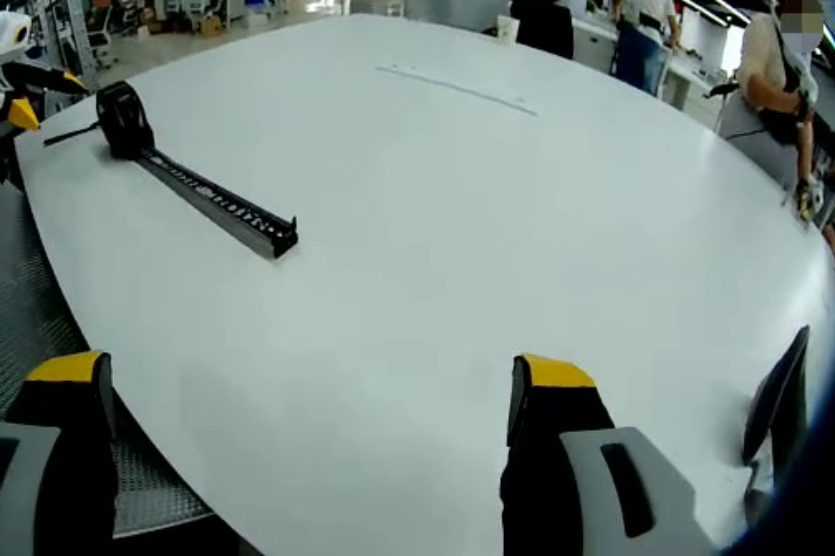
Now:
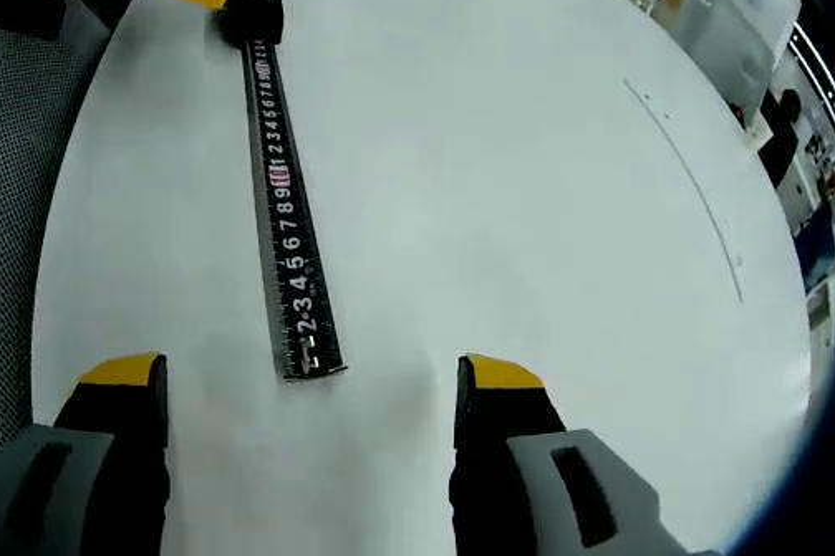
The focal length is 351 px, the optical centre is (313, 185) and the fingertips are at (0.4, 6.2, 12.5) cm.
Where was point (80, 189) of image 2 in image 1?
[80, 284]
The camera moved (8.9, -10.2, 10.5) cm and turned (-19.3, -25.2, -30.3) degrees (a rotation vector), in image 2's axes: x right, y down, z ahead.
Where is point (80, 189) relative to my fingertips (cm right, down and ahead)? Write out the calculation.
Match in image 1: (80, 284)
Lens distortion: significant, but it mostly cancels in the depth
Without the rotation = (80, 284) rotated by (19.3, 25.2, 30.3) degrees = (269, 87)
Disparity in x = 269 − 80 = 189 px
Pixels from centre = 269 − 313 = -44 px
Depth = (focal length × move right − pixels from centre × move ahead) ÷ disparity = (351 × 8.9 − (-44) × 10.5) ÷ 189 = (3123.9 − (-462)) ÷ 189 = 3585.9 ÷ 189 = 19.0 cm
Right of the camera ≈ -15.0 cm
Down from the camera ≈ 0.2 cm
Offset = (right, down, depth) − fingertips = (-15.0, 0.2, 19.0) − (0.4, 6.2, 12.5) = (-15.4, -6.0, 6.5) cm
Would closing now pinch that exact spot? no
